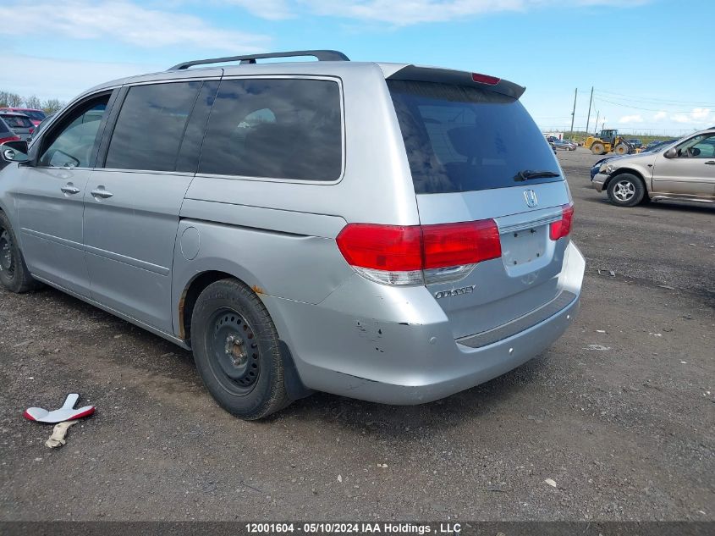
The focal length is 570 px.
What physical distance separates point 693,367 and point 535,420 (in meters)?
1.62

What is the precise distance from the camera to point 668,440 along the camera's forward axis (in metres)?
3.11

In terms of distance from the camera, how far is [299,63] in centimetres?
310

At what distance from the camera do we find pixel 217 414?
329cm

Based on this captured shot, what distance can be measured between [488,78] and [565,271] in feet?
4.14

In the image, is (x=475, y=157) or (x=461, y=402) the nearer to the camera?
(x=475, y=157)

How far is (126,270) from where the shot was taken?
3736mm

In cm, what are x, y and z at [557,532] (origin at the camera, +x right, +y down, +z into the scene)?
(84, 110, 239)

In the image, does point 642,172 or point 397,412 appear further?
point 642,172

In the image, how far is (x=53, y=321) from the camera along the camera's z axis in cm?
470

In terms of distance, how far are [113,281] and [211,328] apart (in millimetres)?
1048

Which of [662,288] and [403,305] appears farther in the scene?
[662,288]

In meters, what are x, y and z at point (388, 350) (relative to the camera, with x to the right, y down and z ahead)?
(0.14, 0.36, 2.51)

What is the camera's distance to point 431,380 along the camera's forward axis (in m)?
2.57

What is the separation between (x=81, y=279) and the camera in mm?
4250

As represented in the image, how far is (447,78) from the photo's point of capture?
2936mm

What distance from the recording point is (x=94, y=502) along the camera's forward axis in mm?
2518

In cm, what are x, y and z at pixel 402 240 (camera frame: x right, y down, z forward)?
(19, -12, 244)

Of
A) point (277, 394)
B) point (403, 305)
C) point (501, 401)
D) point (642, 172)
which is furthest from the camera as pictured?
point (642, 172)

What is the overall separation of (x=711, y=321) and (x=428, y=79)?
153 inches

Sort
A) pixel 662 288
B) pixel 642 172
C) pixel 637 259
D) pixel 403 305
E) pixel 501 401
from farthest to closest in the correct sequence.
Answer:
pixel 642 172 → pixel 637 259 → pixel 662 288 → pixel 501 401 → pixel 403 305

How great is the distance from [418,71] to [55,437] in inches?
103

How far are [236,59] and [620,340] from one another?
361 centimetres
